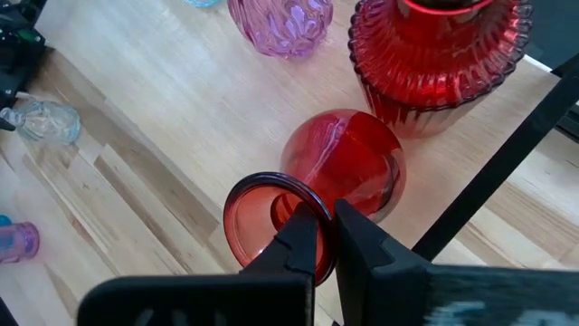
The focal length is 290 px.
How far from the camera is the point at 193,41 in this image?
237 millimetres

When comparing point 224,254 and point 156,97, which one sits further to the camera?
point 224,254

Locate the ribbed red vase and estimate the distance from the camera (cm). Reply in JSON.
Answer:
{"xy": [439, 54], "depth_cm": 8.7}

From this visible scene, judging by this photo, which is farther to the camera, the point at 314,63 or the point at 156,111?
the point at 156,111

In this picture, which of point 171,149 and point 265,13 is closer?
point 265,13

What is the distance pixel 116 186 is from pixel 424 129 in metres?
0.456

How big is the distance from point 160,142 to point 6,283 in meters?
0.534

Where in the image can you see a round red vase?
(349,167)

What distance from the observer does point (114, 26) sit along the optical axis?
0.868 feet

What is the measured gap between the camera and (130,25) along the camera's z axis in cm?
25.9

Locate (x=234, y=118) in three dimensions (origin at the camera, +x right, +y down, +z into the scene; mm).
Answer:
(-45, -34, 222)

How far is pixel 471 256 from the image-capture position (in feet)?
0.976

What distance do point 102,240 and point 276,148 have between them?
15.60 inches

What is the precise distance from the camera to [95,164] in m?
0.463

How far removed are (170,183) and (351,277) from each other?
1.288ft

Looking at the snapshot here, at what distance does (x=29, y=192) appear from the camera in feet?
1.666

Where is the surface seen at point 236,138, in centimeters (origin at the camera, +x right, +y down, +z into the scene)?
(-4.3, -1.9, 22.1)

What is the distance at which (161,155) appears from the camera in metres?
0.424

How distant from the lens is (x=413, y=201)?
7.13 inches
